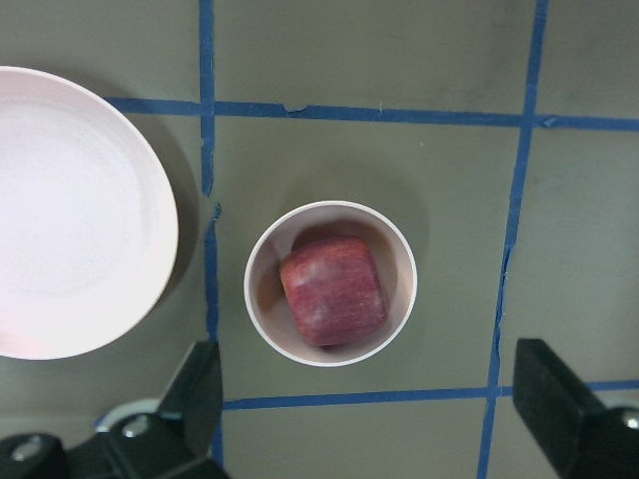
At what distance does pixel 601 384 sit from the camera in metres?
0.444

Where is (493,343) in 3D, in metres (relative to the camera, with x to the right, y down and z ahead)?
(0.150, 0.090, 0.421)

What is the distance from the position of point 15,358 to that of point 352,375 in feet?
0.864

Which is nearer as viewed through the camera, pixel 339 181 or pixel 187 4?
pixel 187 4

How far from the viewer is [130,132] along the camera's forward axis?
320mm

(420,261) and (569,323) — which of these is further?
(569,323)

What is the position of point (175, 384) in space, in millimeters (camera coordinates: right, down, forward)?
(-35, 35, 120)

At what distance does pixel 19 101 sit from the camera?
32.0 centimetres

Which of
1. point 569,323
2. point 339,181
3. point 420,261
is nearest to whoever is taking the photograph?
point 339,181

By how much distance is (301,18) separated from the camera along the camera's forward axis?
1.106 feet

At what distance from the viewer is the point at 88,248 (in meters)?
0.355

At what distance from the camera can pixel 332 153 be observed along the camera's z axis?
0.364 m

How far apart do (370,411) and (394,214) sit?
6.86 inches

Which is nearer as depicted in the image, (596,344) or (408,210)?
(408,210)

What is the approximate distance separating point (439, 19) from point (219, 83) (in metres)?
0.164

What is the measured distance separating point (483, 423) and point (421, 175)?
0.773 ft

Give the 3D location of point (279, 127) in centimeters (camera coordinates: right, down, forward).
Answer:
(-2.9, -8.1, 35.4)

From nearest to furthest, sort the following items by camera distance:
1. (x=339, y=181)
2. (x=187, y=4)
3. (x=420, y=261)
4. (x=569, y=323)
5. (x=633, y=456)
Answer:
(x=633, y=456) < (x=187, y=4) < (x=339, y=181) < (x=420, y=261) < (x=569, y=323)

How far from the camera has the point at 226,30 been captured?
0.334 m

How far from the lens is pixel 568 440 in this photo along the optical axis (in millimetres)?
111

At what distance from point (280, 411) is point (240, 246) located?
0.148 meters

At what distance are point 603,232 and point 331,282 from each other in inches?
9.83

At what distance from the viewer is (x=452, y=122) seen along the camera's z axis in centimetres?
36.8
